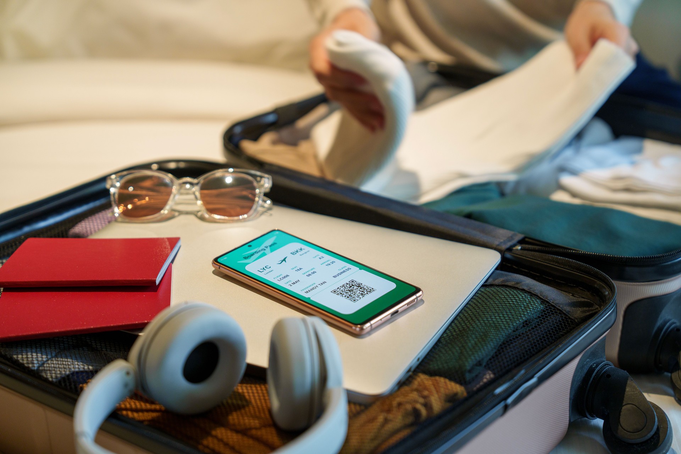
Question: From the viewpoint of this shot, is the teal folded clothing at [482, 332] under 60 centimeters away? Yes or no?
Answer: yes

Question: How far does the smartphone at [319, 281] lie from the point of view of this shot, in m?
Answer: 0.520 meters.

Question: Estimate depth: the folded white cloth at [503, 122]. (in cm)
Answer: Maybe 94.6 centimeters.

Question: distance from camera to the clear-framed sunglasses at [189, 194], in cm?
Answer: Estimated at 68.5 centimeters.

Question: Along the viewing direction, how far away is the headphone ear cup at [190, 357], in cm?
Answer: The headphone ear cup at [190, 357] sits about 41.8 centimeters away.

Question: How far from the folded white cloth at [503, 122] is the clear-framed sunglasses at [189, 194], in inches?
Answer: Just about 17.8 inches.

